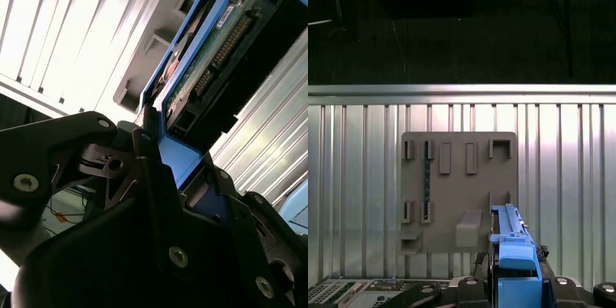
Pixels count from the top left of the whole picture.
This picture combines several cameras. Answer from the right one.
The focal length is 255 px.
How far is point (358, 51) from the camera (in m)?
1.285
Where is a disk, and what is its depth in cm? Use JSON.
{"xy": [511, 248], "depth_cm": 13.1}
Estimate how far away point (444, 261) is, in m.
0.459
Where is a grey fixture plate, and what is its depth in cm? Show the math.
Pixel: (461, 192)
Edge pixels: (458, 252), (459, 132)
Apparent size = √((459 − 458)² + (252 − 132)²) = 120 px
Actual size ≈ 21.5 cm
Distance = focal length × actual size / apparent size = 255 × 21.5 / 120 = 45.7 cm
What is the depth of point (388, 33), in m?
1.288
